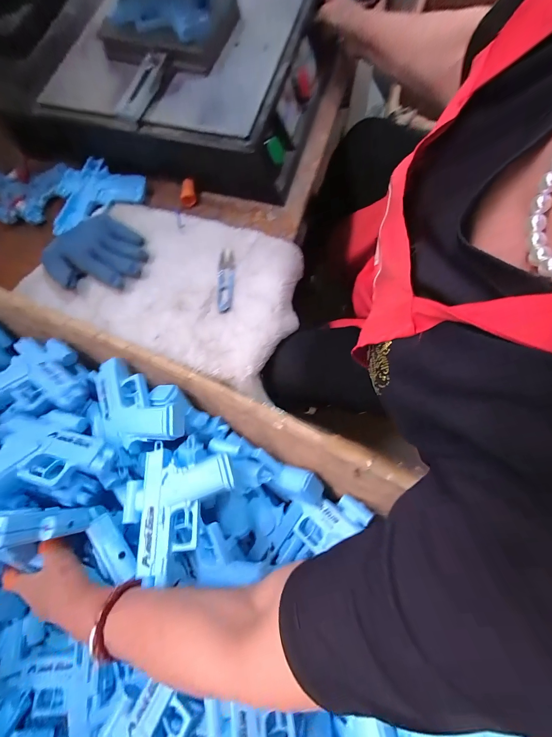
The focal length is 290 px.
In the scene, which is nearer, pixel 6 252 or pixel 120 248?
pixel 120 248

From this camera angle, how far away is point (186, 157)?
1.429ft

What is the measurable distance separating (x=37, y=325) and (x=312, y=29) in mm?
637

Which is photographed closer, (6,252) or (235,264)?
(235,264)

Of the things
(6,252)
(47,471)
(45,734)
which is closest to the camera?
(47,471)

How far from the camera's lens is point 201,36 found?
1.299ft

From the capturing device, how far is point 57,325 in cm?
40.5

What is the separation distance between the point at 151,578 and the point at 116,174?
57.4cm

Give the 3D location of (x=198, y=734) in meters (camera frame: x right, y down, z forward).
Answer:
(-0.082, 0.386, 0.307)

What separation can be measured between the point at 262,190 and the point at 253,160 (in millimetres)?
51

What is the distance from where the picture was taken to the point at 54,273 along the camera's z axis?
0.410 metres

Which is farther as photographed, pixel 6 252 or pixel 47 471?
pixel 6 252

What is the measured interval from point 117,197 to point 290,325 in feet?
1.160

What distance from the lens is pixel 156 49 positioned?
41.5cm

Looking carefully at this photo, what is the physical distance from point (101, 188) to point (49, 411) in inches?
14.36

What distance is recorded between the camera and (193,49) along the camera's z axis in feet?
1.322

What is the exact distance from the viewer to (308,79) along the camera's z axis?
1.565 ft

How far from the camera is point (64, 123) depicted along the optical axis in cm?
44.1

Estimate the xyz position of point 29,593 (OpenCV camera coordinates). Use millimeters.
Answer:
(-281, 256, 331)

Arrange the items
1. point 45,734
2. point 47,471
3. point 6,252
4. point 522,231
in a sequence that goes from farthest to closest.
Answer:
point 6,252 > point 45,734 > point 47,471 > point 522,231

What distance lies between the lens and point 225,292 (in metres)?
0.415

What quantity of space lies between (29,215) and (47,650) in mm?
659

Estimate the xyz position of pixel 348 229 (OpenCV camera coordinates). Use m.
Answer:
(0.194, -0.375, 0.783)
